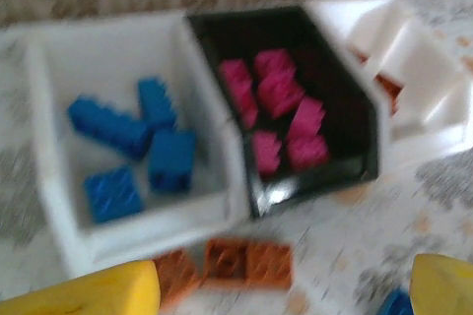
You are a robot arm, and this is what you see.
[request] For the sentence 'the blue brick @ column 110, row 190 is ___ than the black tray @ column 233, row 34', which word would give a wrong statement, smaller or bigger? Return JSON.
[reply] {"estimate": "bigger"}
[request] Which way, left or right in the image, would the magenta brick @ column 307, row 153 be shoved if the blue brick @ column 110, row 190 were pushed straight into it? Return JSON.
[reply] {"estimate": "right"}
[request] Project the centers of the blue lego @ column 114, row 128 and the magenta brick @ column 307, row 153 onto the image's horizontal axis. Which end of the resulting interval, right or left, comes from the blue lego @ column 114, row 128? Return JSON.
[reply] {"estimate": "left"}
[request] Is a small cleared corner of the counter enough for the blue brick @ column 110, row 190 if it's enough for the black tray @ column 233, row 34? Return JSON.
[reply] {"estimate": "yes"}
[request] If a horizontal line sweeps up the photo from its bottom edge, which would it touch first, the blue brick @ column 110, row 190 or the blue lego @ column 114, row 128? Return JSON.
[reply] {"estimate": "the blue brick"}
